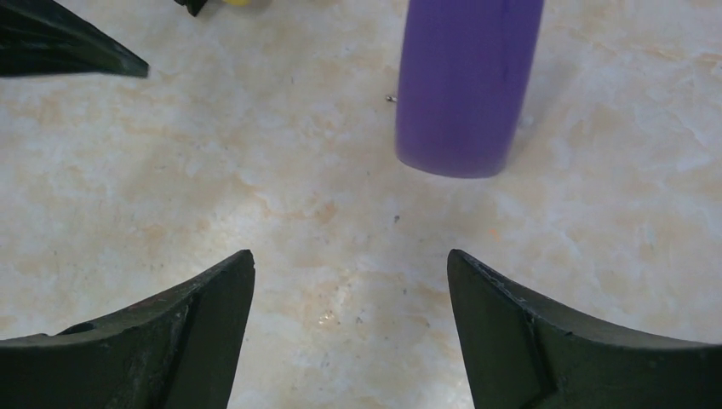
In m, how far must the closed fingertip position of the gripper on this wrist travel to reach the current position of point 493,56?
0.115

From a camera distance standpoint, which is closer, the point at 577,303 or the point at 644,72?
the point at 577,303

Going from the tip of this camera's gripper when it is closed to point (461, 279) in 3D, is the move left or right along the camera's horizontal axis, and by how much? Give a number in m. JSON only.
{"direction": "right", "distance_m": 0.039}

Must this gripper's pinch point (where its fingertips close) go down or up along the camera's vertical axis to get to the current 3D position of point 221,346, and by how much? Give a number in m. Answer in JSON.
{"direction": "down", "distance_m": 0.021}

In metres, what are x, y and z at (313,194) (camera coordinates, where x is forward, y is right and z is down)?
(0.308, -0.040, -0.010)

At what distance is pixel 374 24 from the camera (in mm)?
328

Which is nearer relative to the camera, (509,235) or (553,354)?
(553,354)

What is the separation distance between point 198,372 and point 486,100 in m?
0.181

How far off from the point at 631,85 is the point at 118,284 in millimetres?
455

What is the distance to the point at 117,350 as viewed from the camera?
0.210 feet

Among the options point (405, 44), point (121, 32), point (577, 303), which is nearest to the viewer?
point (405, 44)

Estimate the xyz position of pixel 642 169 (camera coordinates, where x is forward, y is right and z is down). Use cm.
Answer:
(26.6, 20.5, -2.7)

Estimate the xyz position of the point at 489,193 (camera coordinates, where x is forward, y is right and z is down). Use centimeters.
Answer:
(28.3, 9.9, -1.0)

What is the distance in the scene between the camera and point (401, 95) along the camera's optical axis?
0.712ft

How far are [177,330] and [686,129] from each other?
0.345 metres

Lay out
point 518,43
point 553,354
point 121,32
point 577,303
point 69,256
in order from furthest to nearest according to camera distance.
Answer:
point 121,32 → point 69,256 → point 577,303 → point 518,43 → point 553,354

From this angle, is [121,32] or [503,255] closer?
[503,255]

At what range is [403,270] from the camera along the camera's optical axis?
0.283 metres

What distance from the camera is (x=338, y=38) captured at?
0.332 m

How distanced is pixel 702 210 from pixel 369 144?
0.802 feet

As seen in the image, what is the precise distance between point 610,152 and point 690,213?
0.216 feet

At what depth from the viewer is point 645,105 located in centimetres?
27.4

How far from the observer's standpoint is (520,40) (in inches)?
6.37

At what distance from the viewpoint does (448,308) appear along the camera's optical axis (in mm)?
272

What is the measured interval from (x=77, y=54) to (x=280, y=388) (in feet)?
0.852

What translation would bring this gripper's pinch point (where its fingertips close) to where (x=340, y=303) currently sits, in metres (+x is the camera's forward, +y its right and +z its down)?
(0.138, -0.013, 0.055)

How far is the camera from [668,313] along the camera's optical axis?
0.808ft
